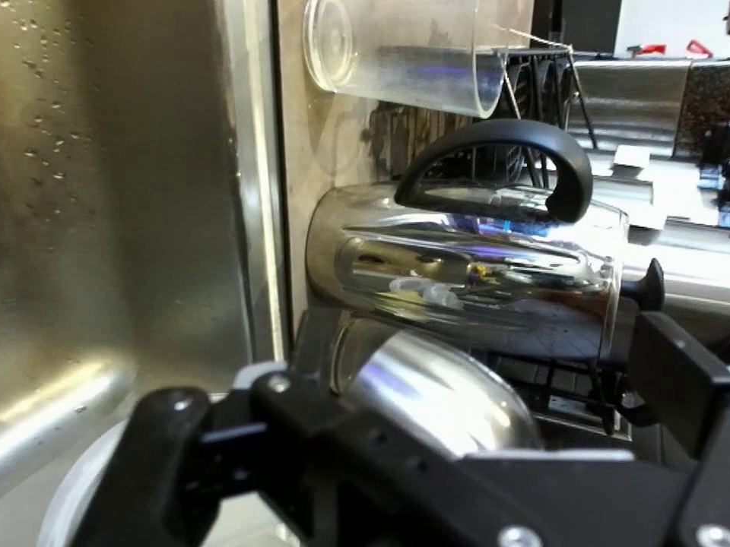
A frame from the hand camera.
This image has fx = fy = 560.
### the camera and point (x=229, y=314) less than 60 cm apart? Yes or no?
yes

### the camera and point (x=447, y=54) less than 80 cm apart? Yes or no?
yes

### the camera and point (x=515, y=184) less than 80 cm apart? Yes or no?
yes

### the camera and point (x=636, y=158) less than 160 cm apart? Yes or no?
yes

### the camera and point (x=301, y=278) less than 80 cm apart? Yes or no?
yes

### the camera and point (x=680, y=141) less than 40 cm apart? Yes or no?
no

